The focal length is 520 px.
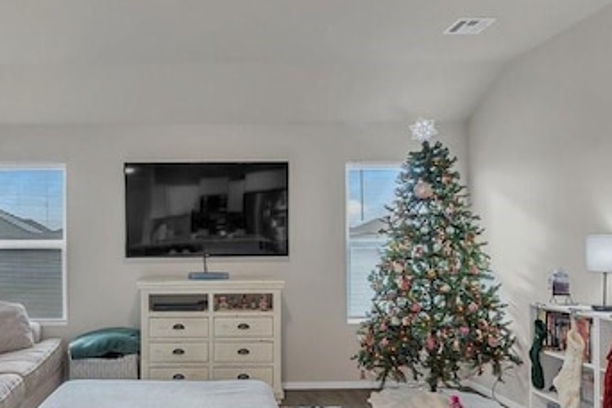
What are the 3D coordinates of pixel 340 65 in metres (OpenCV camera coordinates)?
(0.24, -1.10, 4.34)

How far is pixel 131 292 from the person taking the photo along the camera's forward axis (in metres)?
4.45

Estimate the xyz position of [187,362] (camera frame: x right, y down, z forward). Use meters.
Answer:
(-0.98, 1.29, 4.06)

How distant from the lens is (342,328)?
15.8 feet

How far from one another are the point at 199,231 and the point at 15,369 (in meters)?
1.96

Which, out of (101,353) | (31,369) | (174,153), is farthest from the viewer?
(174,153)

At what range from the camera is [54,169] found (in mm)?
4426

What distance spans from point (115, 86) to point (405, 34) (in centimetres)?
225

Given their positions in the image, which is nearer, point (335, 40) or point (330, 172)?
point (335, 40)

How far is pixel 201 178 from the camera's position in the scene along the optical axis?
460cm

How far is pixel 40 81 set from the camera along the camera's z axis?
3941mm

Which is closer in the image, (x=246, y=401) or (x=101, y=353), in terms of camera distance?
(x=246, y=401)

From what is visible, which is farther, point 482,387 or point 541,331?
point 482,387

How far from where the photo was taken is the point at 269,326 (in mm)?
4240

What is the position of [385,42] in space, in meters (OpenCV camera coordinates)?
(0.51, -1.11, 3.85)

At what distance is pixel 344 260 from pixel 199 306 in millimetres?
1431

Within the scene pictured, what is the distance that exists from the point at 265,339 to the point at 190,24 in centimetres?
248

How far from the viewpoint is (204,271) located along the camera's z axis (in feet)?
15.1

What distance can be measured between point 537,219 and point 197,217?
2659 mm

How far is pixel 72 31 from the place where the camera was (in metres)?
3.23

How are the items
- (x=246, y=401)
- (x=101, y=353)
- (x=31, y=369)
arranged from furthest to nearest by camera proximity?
(x=101, y=353), (x=31, y=369), (x=246, y=401)

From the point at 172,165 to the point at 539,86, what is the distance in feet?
9.50

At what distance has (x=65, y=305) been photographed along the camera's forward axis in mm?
4317
